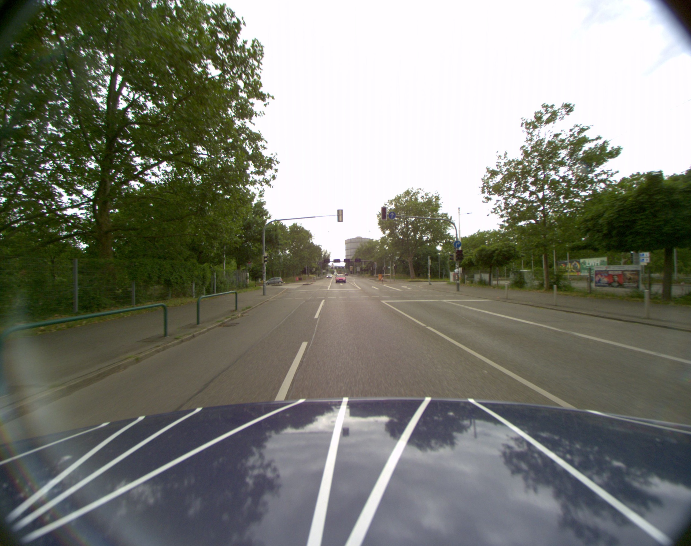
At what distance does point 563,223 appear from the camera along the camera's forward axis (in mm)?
14425

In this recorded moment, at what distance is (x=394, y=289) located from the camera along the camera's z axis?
25.3 m

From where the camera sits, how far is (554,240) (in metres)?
14.3

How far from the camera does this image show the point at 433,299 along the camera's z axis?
51.1 ft

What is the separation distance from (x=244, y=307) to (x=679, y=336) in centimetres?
1492

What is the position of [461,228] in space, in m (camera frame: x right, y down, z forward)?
(14.80, -5.75, 31.27)

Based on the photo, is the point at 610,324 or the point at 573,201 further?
the point at 573,201

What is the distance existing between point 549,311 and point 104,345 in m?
15.1

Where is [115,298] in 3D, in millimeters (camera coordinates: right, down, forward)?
(-10654, 1198, 11339)

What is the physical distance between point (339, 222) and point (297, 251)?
48.4m

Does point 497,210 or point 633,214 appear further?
point 497,210

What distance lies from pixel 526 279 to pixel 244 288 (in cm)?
2544

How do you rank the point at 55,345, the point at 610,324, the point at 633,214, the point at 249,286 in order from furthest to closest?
the point at 249,286 → the point at 633,214 → the point at 610,324 → the point at 55,345

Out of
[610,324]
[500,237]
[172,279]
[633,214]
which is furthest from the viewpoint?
[500,237]

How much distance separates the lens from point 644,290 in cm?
1117

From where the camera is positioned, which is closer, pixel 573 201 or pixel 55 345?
pixel 55 345

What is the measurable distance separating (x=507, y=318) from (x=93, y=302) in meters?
15.5

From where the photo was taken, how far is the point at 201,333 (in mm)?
7079

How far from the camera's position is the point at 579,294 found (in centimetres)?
1420

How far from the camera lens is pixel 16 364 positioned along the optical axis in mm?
4676

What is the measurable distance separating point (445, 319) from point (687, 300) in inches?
371

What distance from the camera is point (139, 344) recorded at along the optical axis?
5.99 metres

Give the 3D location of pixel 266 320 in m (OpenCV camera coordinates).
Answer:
(-2.97, 1.79, 9.22)
